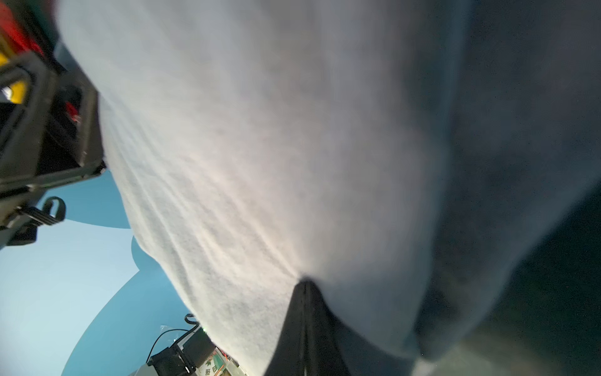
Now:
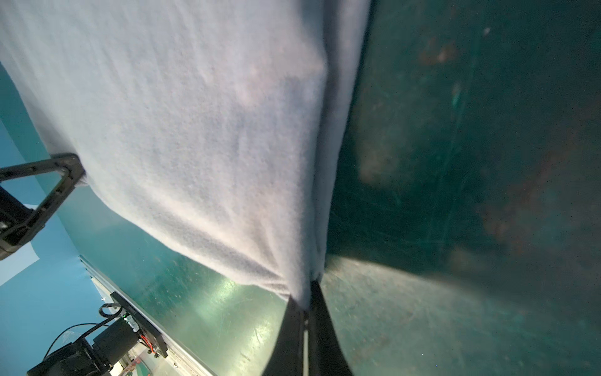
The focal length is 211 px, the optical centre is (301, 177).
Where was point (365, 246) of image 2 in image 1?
moved
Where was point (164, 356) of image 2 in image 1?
[237, 365]
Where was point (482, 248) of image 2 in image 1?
out of view
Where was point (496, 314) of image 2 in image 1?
out of view
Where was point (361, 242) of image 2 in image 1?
moved
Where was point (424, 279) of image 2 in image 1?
out of view
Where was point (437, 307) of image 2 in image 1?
out of view
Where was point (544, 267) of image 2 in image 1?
out of view
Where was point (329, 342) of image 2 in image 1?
on the gripper
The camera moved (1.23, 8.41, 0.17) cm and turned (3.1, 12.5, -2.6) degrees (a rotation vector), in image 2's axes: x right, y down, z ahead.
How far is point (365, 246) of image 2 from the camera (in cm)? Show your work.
In image 1: it moved, so can't triangulate
Depth by eye: about 9.2 cm
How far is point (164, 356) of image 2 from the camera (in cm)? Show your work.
In image 1: (237, 365)
Lens distortion: small, but non-square pixels can throw off triangulation
Depth by eye: about 40.0 cm
